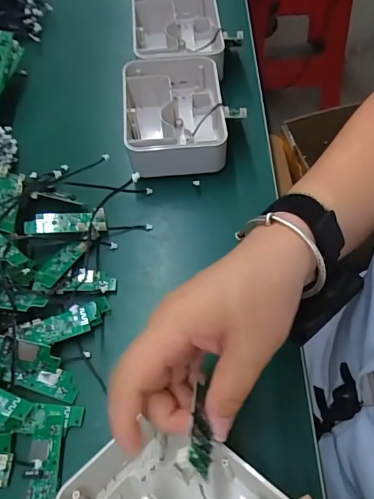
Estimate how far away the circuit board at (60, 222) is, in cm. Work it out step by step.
Edge pixels: (23, 227), (105, 220)
True span ≈ 7.7 cm
Span in pixels = √((105 − 23)² + (227 − 220)²) = 82 px
Focal length ≈ 400 px
Distance from the camera = focal length × true span / span in pixels = 400 × 7.7 / 82 = 37.6 cm
